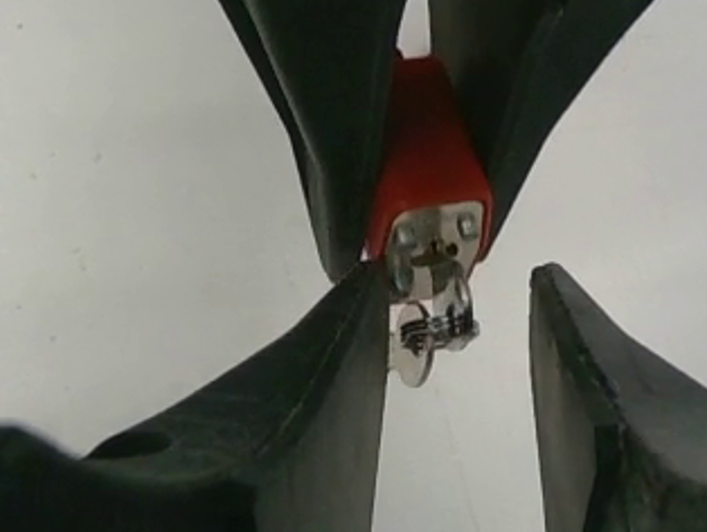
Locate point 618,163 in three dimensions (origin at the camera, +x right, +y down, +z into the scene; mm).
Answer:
(129, -50, 418)

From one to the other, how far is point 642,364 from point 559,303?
23mm

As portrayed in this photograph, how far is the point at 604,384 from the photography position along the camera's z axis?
90 millimetres

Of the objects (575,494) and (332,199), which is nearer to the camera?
(575,494)

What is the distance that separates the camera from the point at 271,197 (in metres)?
0.35

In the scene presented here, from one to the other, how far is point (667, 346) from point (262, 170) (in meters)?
0.20

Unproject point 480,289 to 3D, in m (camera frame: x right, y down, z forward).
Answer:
(0.054, 0.010, 0.373)

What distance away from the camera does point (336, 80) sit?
0.12 m

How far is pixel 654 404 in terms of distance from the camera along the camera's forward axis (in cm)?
8.4

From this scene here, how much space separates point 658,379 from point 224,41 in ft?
1.00

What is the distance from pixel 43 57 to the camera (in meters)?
0.34

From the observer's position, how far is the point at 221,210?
34.5cm

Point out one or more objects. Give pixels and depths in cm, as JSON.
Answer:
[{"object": "key", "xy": [428, 330], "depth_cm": 15.0}]

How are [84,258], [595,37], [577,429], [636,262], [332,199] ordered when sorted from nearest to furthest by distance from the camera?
[577,429], [595,37], [332,199], [84,258], [636,262]

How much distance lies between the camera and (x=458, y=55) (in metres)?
0.15

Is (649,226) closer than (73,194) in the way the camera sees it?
No

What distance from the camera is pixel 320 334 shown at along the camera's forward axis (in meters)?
0.11

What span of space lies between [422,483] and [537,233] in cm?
12.1
